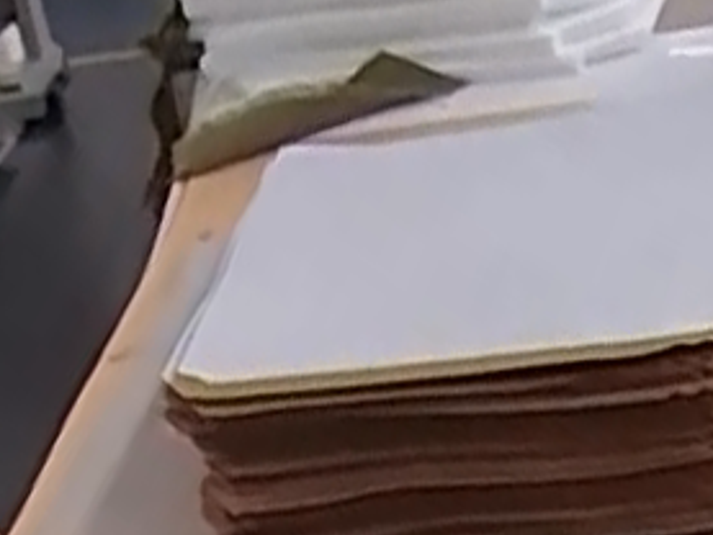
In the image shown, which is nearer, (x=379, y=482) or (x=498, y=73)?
(x=379, y=482)

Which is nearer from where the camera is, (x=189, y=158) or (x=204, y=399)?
(x=204, y=399)

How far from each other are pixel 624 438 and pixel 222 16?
50.6 cm

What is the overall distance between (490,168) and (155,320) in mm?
151

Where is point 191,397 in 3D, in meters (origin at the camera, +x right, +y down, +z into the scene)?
(-0.046, 0.036, 0.475)

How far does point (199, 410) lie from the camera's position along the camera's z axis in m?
0.474

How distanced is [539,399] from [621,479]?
0.033 metres

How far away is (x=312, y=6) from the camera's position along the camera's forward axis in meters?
0.881

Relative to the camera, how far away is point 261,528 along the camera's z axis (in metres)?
0.476

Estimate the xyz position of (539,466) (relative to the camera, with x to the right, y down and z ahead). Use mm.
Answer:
(52, 56, 466)

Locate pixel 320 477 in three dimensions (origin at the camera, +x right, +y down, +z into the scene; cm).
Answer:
(-1.0, 5.9, 47.4)

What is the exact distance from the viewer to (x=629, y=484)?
0.465 m

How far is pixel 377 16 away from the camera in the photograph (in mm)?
887

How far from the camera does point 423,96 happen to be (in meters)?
0.877

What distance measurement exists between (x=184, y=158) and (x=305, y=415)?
1.340ft

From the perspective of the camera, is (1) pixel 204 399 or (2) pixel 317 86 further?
(2) pixel 317 86

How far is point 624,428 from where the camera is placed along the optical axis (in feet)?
1.511

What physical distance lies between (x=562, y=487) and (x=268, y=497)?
83mm

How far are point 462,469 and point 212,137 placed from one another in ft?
1.361

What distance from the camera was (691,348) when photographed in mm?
453

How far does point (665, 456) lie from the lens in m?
0.461
